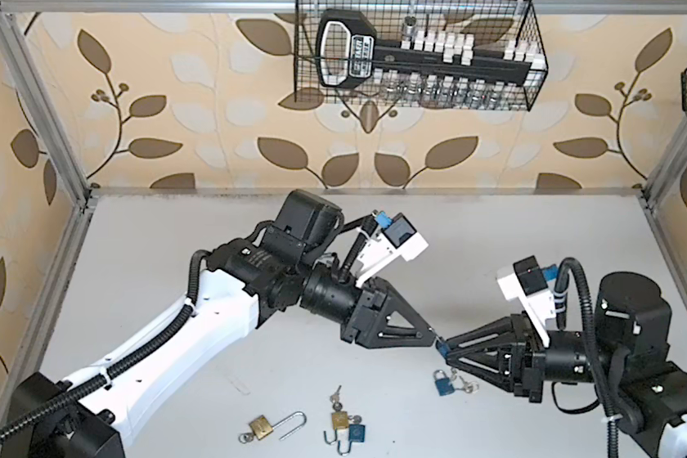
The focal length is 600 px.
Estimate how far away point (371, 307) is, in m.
0.650
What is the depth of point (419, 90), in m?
0.906
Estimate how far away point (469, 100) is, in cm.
90.4
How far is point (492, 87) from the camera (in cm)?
88.1
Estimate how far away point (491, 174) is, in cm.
123.4
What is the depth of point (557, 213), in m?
1.190
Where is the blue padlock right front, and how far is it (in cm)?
(442, 386), 95.3 cm
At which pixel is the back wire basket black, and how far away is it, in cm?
(494, 6), 92.5 cm
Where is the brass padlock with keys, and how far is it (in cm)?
(339, 419), 91.5 cm
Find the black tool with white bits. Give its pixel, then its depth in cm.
(351, 55), 86.3 cm
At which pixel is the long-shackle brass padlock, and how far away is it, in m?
(260, 427), 0.910 m
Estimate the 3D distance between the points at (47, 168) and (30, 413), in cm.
84.7
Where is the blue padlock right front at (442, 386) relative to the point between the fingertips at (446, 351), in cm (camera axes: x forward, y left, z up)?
25.7, -4.4, -9.7
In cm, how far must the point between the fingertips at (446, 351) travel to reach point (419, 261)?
11.6
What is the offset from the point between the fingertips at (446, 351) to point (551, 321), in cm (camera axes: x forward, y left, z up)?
-3.6, -10.9, 3.8
